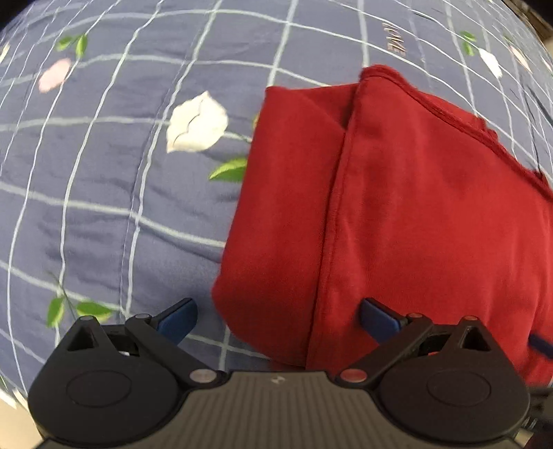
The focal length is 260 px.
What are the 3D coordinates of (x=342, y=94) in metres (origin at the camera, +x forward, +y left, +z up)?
(0.156, -0.045, 0.102)

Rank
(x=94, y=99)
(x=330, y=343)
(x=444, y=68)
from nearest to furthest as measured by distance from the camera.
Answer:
(x=330, y=343), (x=94, y=99), (x=444, y=68)

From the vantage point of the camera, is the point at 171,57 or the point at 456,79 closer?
the point at 171,57

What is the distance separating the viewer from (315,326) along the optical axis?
130 mm

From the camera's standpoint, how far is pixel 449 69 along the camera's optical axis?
0.19 meters

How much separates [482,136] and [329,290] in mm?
187

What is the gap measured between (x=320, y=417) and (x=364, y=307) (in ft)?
0.30

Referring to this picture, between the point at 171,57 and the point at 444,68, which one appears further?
the point at 444,68

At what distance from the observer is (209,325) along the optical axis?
0.16 metres

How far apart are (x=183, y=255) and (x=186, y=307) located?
4.4 centimetres

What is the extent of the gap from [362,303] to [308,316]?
0.03m

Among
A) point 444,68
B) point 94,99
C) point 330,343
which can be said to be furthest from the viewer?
point 444,68

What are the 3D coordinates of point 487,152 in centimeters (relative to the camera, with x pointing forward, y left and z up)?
(16.2, -18.5, 7.8)

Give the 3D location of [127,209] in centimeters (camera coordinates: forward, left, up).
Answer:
(15.2, 10.2, 2.1)

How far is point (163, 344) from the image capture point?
7.3cm

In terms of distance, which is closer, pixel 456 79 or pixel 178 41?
pixel 178 41

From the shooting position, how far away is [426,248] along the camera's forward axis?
0.506ft

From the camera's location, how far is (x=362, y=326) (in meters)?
0.13

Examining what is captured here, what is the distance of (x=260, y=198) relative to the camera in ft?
0.44

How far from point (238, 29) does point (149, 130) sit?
121mm

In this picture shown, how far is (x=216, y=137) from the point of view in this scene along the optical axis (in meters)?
0.16

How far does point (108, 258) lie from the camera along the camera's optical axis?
0.493 ft

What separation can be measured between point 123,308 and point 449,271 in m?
0.23
